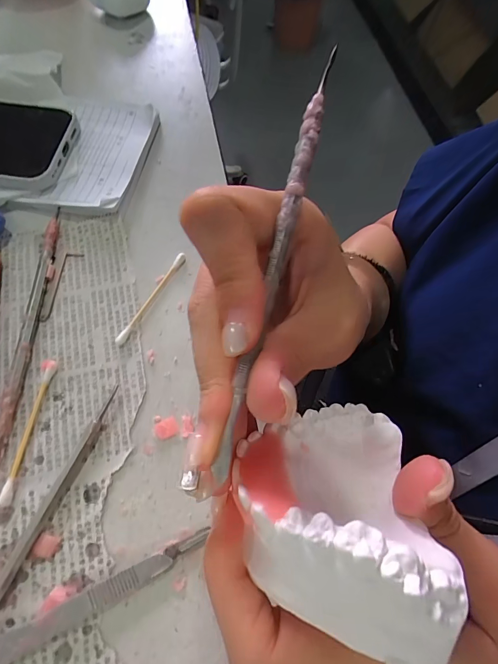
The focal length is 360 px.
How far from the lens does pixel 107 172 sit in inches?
10.07

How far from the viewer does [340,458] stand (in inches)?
5.10

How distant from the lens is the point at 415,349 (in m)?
0.256

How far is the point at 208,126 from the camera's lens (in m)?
0.293

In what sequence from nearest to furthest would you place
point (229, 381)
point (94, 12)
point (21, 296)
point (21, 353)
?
point (229, 381)
point (21, 353)
point (21, 296)
point (94, 12)

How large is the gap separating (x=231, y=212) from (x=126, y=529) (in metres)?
0.158

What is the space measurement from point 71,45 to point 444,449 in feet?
1.492

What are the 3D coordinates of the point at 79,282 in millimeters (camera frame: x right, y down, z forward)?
(-107, -31, 227)

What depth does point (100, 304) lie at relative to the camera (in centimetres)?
22.2

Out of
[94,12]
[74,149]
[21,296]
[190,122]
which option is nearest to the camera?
[21,296]

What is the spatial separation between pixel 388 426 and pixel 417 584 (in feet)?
0.207

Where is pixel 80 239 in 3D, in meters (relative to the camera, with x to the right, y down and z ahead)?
(-0.112, -0.061, 0.238)

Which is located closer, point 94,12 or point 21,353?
point 21,353

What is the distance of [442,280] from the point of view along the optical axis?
0.253 meters

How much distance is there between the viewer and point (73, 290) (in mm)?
224

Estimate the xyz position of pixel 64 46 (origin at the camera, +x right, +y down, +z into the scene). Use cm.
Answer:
(-17.0, -26.4, 33.2)

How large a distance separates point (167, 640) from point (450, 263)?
0.887 ft

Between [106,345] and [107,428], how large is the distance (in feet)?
0.158

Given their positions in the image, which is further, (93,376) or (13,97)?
(13,97)

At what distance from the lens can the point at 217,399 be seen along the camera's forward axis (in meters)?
0.111

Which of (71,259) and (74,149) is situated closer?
(71,259)

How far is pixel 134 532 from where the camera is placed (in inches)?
6.86

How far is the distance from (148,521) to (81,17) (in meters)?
0.453
